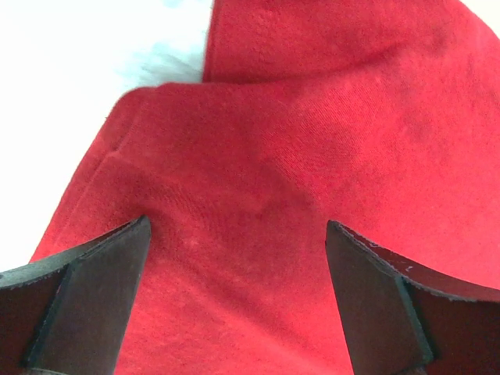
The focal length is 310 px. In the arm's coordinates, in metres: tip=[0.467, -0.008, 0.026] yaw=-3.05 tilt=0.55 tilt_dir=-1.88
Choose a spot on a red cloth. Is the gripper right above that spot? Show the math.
Red cloth: pixel (360, 123)
Where the gripper would land: (233, 217)
Error right in the picture ≈ 0.064 m
Error up in the picture ≈ 0.047 m
Picture right, in the arm's axes = (cos(yaw), sin(yaw)) = (cos(-3.05), sin(-3.05)) = (-0.996, -0.091)
Picture up, in the arm's axes = (-sin(yaw), cos(yaw)) = (0.091, -0.996)
Move = error right × picture right + error up × picture up = 0.064 × (-0.996, -0.091) + 0.047 × (0.091, -0.996) = (-0.059, -0.053) m
Goal = tip + move = (0.467, -0.008) + (-0.059, -0.053) = (0.408, -0.061) m
Distance to move = √((-0.059)² + (-0.053)²) = 0.079 m
Lined up (within 0.02 m)? 0.079 ≥ 0.02, so no
